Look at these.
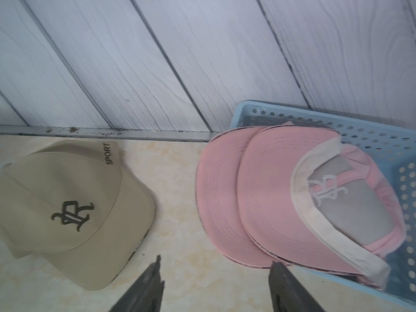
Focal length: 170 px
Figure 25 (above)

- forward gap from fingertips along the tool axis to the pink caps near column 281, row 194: 0.117 m
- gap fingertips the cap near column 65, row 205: 0.256 m
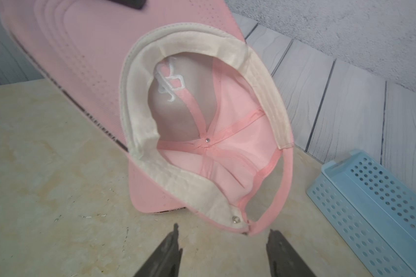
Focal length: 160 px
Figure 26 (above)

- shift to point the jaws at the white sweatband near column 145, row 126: 0.069 m to the left; 0.035 m up
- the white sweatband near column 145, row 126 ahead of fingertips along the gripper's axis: 0.069 m
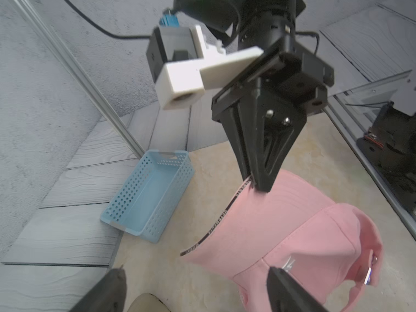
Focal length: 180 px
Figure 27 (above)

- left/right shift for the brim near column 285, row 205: 0.090 m to the right
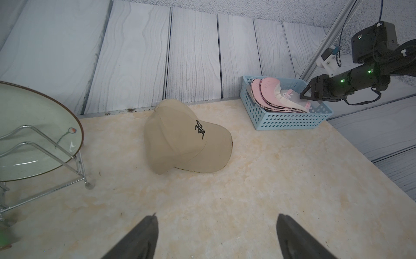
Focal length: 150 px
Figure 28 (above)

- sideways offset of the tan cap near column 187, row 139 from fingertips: 0.058 m to the left
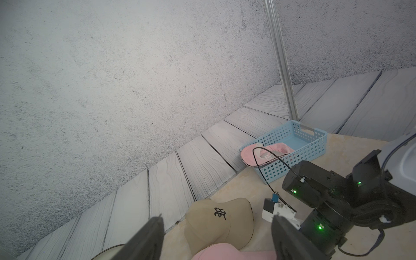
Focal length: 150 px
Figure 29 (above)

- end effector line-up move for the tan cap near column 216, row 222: 0.011 m to the right; 0.314 m down
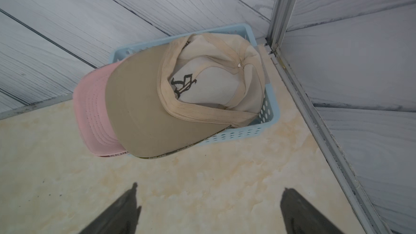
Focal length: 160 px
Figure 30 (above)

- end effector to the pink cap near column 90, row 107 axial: 0.163 m
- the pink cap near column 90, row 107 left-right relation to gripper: left
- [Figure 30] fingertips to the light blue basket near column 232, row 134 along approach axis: 0.159 m
